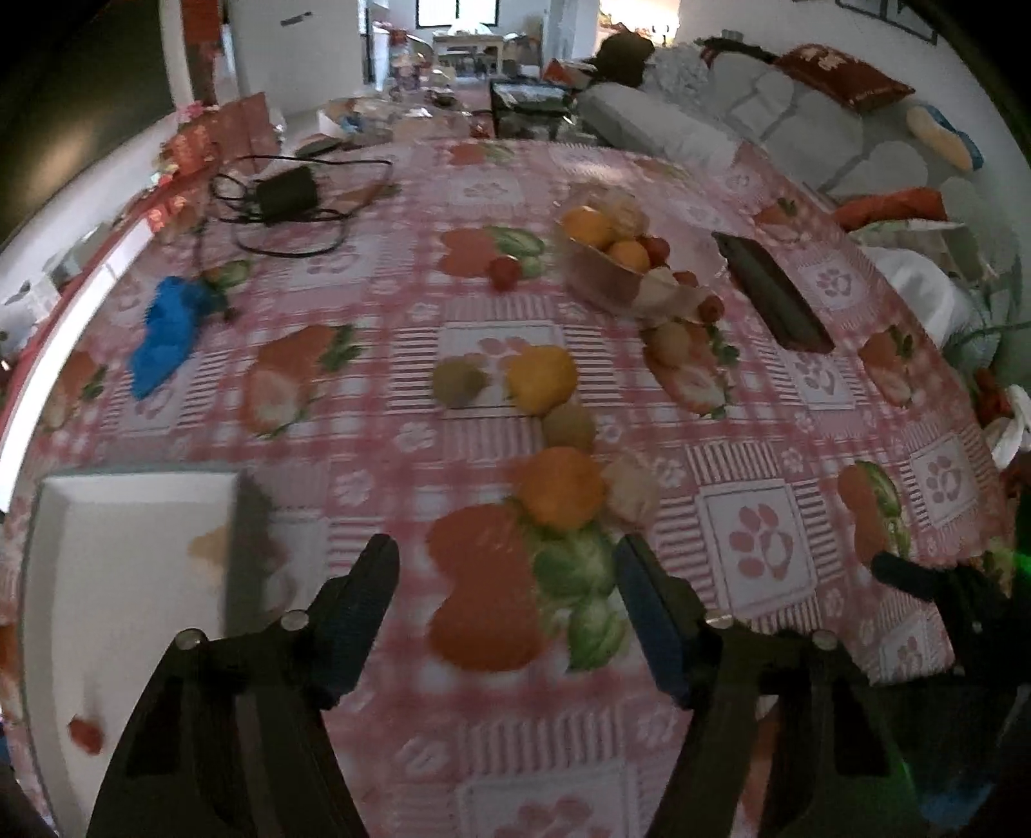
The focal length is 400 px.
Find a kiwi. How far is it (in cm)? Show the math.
Position in the image: (568, 425)
Edge pixels: (541, 420), (596, 428)
Apparent span = sqrt((596 - 541)**2 + (428 - 420)**2) = 56 px
Physical span ~ 2.6 cm
Depth = focal length * physical span / apparent span = 400 * 2.6 / 56 = 18.6 cm
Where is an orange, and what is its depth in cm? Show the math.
Position in the image: (558, 494)
Edge pixels: (523, 510), (600, 467)
Apparent span = sqrt((600 - 523)**2 + (510 - 467)**2) = 88 px
Physical span ~ 3.7 cm
Depth = focal length * physical span / apparent span = 400 * 3.7 / 88 = 16.8 cm
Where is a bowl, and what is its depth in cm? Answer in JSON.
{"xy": [602, 274], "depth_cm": 21.8}
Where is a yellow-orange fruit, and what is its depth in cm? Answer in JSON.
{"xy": [541, 377], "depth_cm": 18.1}
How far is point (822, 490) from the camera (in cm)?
18.9
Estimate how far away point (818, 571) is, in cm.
16.2
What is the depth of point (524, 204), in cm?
32.8
